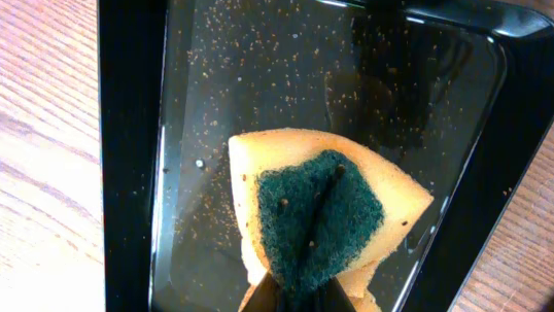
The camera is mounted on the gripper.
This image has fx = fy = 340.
I'd like the distance from the camera to pixel <428, 258>. (Unit: millimeters) Answer: 187
Tell me the distance from the viewpoint to pixel <132, 88>. (Unit: millimeters) Answer: 180
Which is closer: pixel <393, 266>, pixel <552, 196>? Answer: pixel <552, 196>
Please compute the straight-line distance between pixel <393, 266> and pixel <37, 82>. (Unit: millimeters) Answer: 256
what's the real distance pixel <428, 258> to pixel <163, 243>
(Unit: millimeters) Answer: 177
Looking at this photo, what's the depth of pixel <117, 308>? (Unit: millimeters) Answer: 230
How far away does pixel <163, 243> sit from the point where this was shot? (Unit: millimeters) Answer: 240
How far away does pixel <37, 82> sit from the point where this was shot? (Unit: millimeters) Answer: 228
